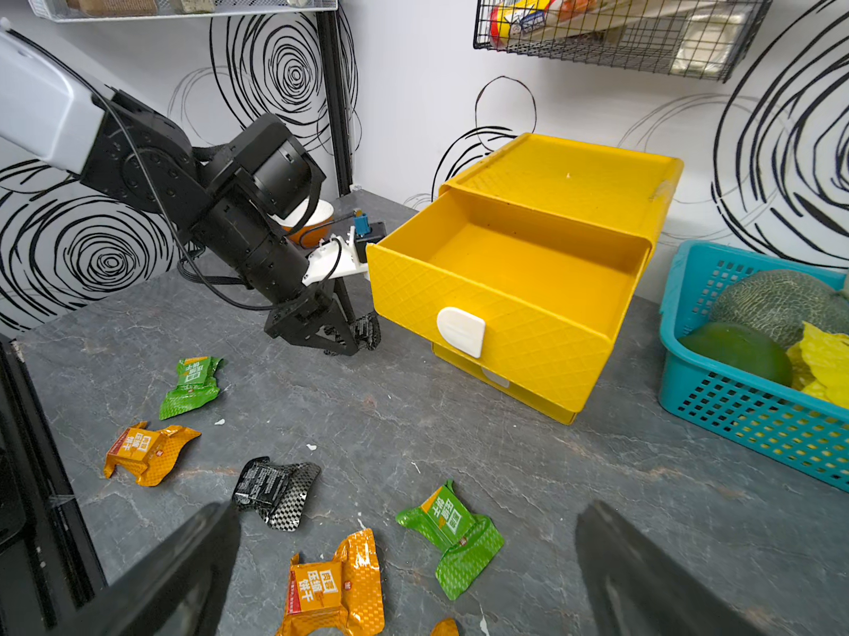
Could you work out how far sideways the hand must move to line up with the green foil packet at (464, 533) in centimetres?

Right 4.9 cm.

Forward distance along the gripper's pointing direction, fingertips to the green foil packet at (464, 533) in centimetres?

13.5 cm.

To center the gripper's aim on the green foil packet at (464, 533), which vertical direction in the camera picture?

Down.

